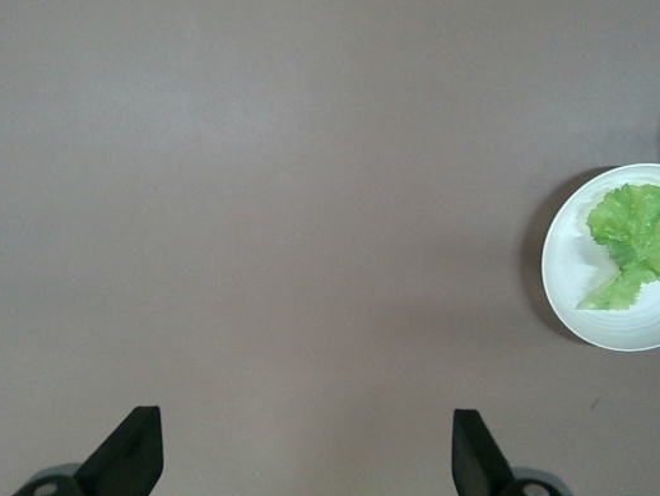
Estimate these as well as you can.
**Question:** How far back from the lens is the spot at column 572, row 185?
**Answer:** I'd say 59.1 cm.

**Question:** Estimate how far from the lens the spot at column 551, row 251 is.
**Answer:** It's roughly 58.6 cm from the lens.

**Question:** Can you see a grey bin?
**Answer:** no

**Question:** Tell me the distance between the camera and the lettuce at column 638, row 244.
**Answer:** Roughly 57.8 cm.

